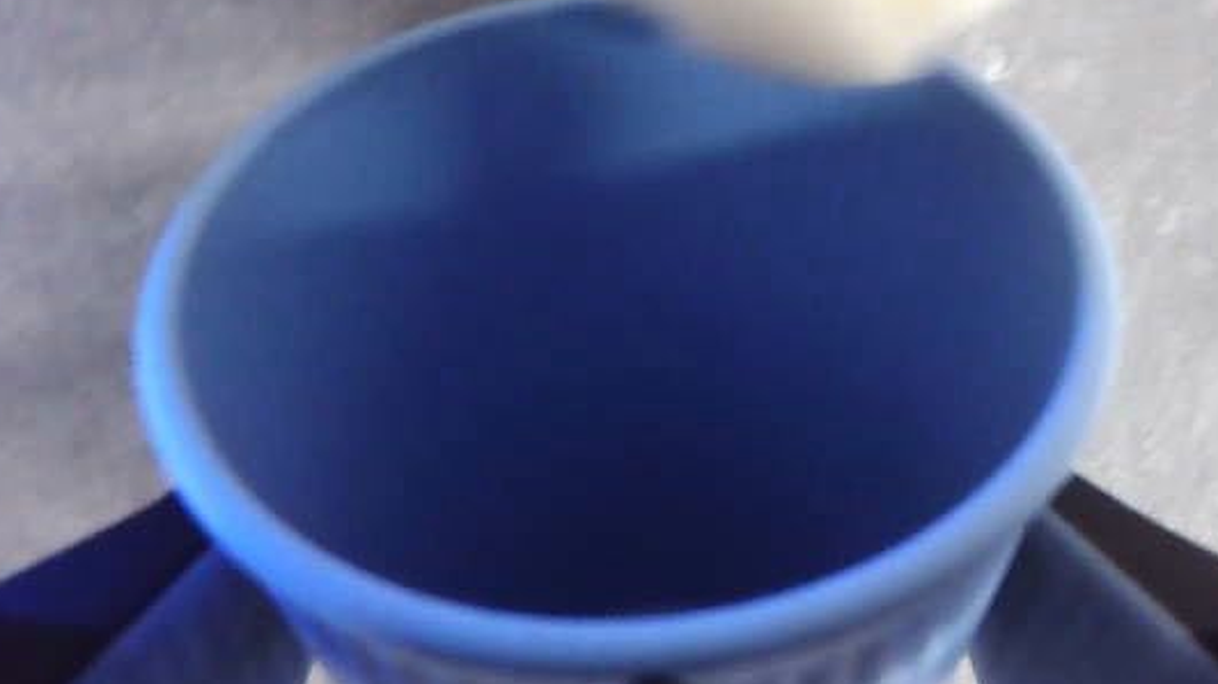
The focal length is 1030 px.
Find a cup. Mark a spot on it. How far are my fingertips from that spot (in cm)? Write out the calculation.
Where the fingertips would meet: pixel (641, 416), depth ~ 13.4 cm
Cup: pixel (625, 382), depth ~ 13.8 cm
Ahead = object depth - fingertip depth = 13.8 - 13.4 = 0.4 cm
Right of the fingertips ~ -0.2 cm
Down from the fingertips ~ -0.4 cm
Straight-line distance = sqrt(ahead**2 + right**2 + down**2) = sqrt(0.4**2 + (-0.2)**2 + (-0.4)**2) = 0.6 cm
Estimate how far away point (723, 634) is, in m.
0.062
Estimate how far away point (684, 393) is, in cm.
13.9
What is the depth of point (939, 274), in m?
0.108
